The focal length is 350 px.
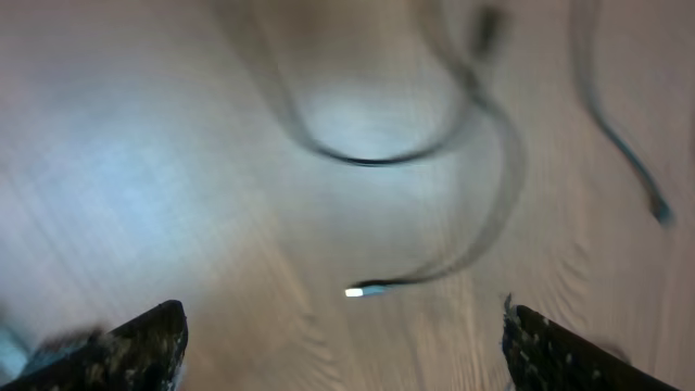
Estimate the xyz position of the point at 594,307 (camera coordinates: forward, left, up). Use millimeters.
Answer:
(385, -271, -123)

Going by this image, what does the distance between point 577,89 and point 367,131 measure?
0.17 meters

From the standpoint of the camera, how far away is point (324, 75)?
26.3 cm

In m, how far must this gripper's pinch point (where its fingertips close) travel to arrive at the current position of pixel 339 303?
0.27

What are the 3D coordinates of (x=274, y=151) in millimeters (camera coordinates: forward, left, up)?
(284, 60, 36)

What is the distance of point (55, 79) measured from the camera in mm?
250

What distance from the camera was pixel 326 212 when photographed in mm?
310

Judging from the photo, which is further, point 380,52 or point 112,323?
point 112,323

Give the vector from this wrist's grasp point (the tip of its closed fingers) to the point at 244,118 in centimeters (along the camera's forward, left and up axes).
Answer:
(17.6, 7.9, 9.3)

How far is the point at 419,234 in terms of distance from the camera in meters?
0.33

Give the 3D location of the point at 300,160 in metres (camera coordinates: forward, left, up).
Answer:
(0.289, 0.040, 0.029)

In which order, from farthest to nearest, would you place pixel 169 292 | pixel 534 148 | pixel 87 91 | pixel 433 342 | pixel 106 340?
pixel 433 342 > pixel 169 292 > pixel 534 148 > pixel 87 91 > pixel 106 340

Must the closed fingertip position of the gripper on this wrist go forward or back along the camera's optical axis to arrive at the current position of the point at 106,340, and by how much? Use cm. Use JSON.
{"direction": "back", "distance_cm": 2.8}

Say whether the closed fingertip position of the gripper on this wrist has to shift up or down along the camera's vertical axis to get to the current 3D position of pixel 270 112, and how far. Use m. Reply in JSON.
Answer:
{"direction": "up", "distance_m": 0.098}

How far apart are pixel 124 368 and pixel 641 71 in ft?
1.23

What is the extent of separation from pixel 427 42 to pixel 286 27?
4.05 inches

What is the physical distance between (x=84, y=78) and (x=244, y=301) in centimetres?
22.7

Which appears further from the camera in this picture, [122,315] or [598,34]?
[122,315]

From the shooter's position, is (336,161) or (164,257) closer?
(336,161)

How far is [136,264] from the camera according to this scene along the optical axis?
0.32 metres

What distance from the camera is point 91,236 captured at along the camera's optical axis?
0.994 ft

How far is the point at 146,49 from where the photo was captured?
24.6 centimetres

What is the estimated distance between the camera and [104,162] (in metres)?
0.28

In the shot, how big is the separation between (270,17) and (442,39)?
0.12m

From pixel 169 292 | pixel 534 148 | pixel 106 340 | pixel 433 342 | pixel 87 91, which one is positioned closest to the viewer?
pixel 106 340

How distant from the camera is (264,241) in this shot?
12.52 inches

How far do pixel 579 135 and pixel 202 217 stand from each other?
13.03 inches
